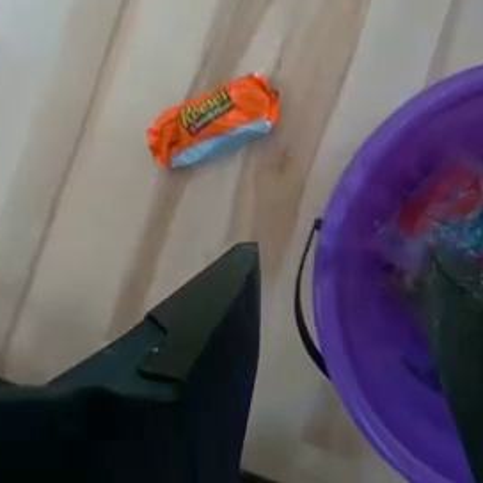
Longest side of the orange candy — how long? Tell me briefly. Approximately 82 mm.
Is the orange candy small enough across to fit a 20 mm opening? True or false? false
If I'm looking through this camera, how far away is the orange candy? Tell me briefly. Roughly 329 mm.
